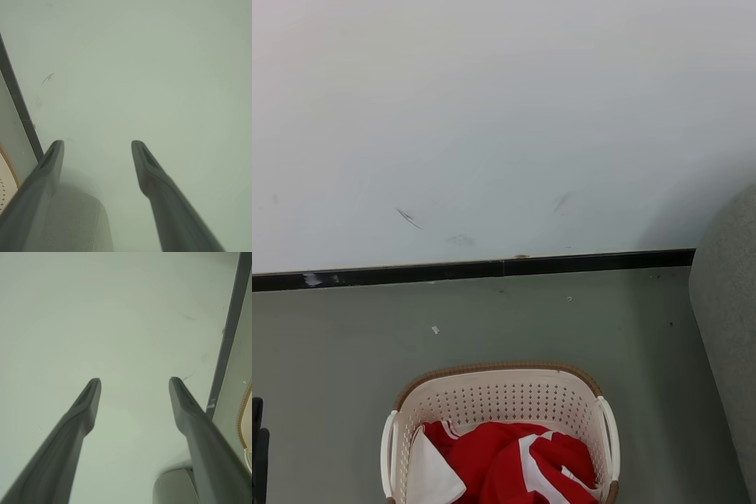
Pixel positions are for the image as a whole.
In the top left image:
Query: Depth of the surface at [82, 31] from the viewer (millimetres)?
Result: 466
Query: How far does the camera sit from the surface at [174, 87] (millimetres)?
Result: 547
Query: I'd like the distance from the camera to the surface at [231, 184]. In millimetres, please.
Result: 736
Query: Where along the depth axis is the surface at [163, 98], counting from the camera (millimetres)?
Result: 568
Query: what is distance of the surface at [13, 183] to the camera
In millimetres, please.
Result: 410
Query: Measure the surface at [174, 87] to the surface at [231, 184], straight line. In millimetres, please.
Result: 484
